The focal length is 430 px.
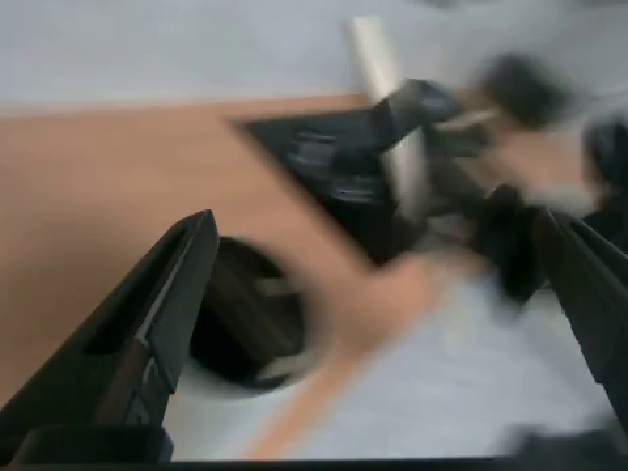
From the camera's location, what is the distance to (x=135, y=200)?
464 millimetres

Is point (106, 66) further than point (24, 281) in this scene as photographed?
Yes

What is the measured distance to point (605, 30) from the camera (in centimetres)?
114.1

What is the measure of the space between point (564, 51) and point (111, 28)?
1162 millimetres

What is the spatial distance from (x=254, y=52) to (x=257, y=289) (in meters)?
0.51

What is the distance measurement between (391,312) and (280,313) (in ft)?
0.81

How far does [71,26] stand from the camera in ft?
2.04

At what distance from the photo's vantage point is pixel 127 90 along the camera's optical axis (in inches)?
21.90

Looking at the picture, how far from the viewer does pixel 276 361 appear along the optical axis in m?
0.30

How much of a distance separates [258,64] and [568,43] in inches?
38.78

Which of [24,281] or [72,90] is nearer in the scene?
[24,281]

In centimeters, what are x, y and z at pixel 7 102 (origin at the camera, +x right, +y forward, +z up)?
(-32.6, 47.0, 14.2)

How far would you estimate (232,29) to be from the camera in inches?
31.03

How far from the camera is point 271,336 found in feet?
1.02

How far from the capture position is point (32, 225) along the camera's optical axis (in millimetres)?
401

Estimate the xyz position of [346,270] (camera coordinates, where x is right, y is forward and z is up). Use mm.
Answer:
(44, 562, -47)

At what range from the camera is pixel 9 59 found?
51.1 centimetres

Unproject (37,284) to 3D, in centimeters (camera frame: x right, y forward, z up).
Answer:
(-24.2, 38.2, -4.3)

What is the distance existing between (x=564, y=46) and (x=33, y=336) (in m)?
1.40

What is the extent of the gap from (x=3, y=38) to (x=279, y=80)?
0.37 metres
